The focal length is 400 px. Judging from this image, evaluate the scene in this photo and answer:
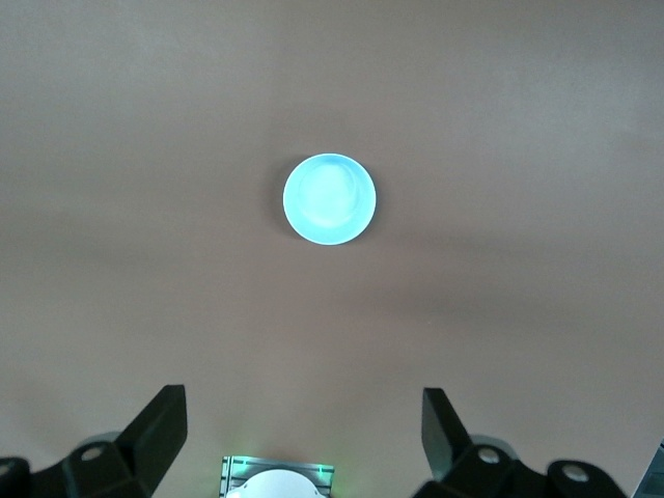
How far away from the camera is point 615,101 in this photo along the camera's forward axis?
534 millimetres

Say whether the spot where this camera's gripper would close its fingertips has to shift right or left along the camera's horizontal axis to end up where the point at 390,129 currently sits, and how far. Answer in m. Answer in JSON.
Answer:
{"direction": "right", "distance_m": 0.086}

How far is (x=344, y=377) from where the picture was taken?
0.648 m

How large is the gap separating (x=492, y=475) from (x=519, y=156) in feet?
1.764

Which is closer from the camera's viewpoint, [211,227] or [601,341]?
[211,227]

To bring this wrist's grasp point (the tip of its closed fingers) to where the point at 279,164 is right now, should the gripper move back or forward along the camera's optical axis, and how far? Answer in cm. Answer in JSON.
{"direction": "forward", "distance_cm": 38.1}

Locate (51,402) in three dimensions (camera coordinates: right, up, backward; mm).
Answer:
(-459, -245, -644)

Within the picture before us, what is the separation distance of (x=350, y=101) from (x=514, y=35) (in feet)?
0.732

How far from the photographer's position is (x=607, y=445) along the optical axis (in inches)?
27.92

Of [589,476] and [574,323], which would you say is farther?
[574,323]

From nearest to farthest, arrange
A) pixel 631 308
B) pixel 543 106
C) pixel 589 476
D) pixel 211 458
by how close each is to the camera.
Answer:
1. pixel 589 476
2. pixel 543 106
3. pixel 631 308
4. pixel 211 458

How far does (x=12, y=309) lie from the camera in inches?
23.36

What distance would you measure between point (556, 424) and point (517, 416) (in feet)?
0.250

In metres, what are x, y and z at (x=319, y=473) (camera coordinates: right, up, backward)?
(-0.028, -0.395, -0.707)

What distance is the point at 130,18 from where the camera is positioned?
0.486 meters

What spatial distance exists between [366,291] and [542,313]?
280 millimetres

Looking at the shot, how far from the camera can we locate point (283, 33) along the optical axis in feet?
1.631

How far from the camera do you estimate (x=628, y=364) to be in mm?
660

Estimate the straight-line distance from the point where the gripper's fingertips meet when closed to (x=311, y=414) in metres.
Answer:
0.548

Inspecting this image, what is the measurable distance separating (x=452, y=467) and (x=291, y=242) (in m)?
0.486

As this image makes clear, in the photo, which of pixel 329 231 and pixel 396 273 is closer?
pixel 329 231

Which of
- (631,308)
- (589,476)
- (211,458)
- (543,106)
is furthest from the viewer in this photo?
(211,458)

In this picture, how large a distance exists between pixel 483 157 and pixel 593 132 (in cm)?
15.4

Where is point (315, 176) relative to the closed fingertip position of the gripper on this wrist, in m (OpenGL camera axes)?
(-0.015, 0.160, -0.385)

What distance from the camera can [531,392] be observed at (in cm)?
66.9

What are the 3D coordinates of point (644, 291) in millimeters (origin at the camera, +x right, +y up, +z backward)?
(484, -63, -620)

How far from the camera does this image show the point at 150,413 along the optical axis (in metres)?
0.126
